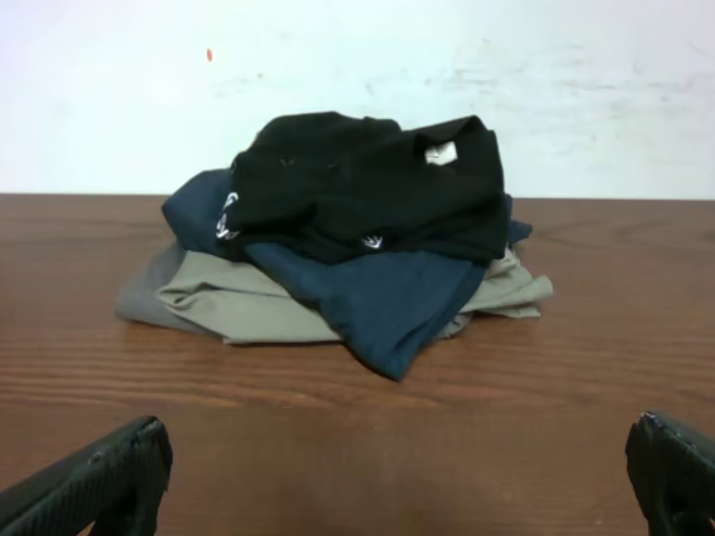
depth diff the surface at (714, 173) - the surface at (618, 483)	314 millimeters.
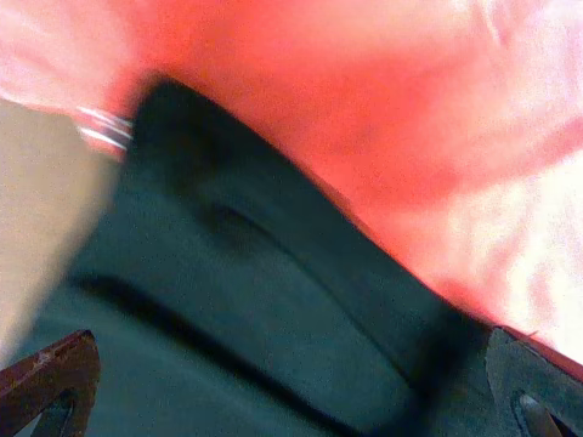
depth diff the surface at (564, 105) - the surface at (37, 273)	-113 millimeters.
